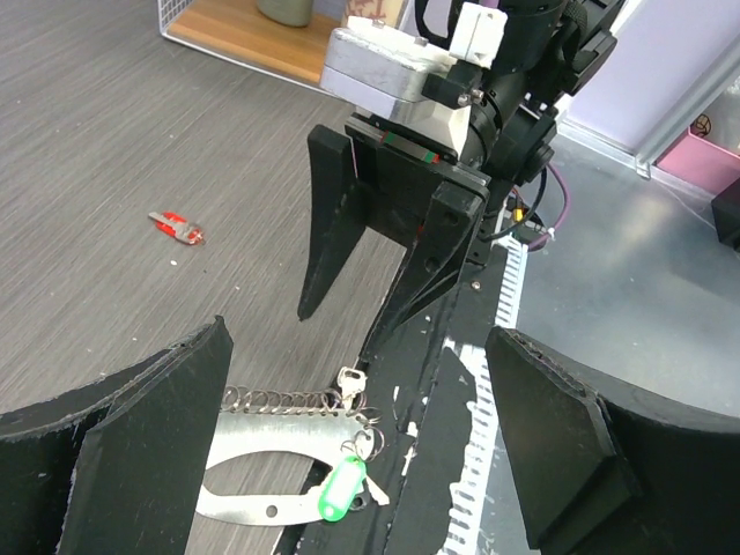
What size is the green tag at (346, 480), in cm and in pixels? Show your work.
True size ≈ 4.8 cm
Opposite edges: (327, 519), (358, 457)
Size in the image = sqrt((358 - 327)^2 + (519 - 457)^2) = 69 px
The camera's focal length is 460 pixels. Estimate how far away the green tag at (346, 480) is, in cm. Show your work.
Depth = focal length * true size / size in the image = 460 * 4.8 / 69 = 32.0 cm
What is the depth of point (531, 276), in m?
0.527
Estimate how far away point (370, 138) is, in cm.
23.1
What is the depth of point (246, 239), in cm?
44.9
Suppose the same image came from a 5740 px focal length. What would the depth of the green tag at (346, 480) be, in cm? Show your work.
Depth = focal length * true size / size in the image = 5740 * 4.8 / 69 = 399.3 cm
